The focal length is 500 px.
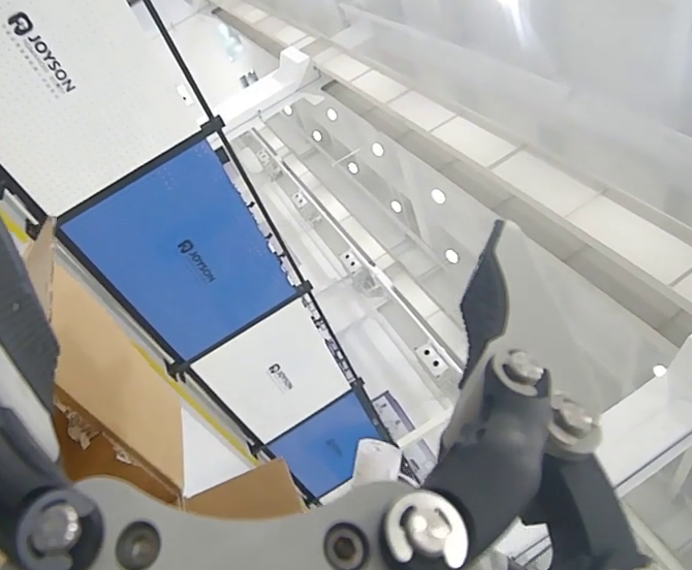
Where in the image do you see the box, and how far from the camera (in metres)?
[108,366], 0.502 metres

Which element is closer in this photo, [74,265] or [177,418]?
[177,418]

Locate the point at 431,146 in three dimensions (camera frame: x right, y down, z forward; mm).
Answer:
(1930, -3124, 11374)

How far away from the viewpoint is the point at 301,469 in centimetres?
503.8

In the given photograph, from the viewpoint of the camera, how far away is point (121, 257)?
2737 mm

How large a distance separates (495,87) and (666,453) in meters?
6.919

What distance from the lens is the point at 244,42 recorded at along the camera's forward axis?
13367 millimetres

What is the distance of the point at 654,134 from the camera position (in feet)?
28.636

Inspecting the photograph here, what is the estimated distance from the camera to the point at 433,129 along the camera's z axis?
10.978m

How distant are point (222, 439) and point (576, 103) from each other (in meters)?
8.701

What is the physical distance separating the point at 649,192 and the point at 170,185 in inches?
363.43

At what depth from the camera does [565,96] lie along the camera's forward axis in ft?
30.900

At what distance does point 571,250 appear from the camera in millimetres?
9711

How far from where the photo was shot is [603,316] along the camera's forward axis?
31.371ft

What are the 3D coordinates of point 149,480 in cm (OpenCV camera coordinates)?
(-20.7, 21.0, 53.0)

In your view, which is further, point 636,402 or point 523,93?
point 523,93

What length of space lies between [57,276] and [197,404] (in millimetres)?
3402

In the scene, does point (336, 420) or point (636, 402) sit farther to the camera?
point (636, 402)
